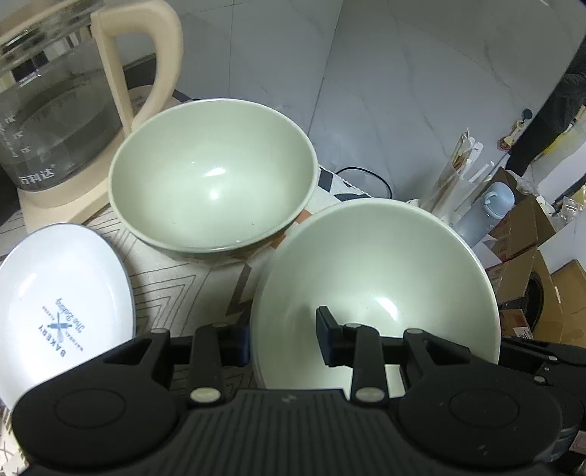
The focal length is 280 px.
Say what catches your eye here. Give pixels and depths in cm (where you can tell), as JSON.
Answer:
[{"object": "white oval plate", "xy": [57, 304], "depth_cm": 17.1}, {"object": "glass kettle", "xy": [53, 119]}]

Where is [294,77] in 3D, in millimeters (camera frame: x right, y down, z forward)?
(6, -432, 673)

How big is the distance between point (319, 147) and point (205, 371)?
0.95 metres

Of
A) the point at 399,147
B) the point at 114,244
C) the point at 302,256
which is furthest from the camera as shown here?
the point at 399,147

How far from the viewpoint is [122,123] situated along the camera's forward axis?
0.21 metres

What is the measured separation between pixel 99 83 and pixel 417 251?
270mm

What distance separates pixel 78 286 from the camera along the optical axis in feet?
0.60

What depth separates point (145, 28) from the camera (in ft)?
0.47

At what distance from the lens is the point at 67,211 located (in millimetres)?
193

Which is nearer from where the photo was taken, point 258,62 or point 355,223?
point 355,223

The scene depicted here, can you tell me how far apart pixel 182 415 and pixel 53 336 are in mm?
207

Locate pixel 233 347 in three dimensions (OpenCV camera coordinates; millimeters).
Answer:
(-22, 40, 96)

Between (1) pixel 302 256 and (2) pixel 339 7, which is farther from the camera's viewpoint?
(2) pixel 339 7

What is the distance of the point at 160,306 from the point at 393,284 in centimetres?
17.5

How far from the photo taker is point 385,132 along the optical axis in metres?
0.78

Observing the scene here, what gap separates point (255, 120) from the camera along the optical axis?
22.1 centimetres

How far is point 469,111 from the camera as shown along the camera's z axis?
1.839 feet

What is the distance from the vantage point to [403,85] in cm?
64.1
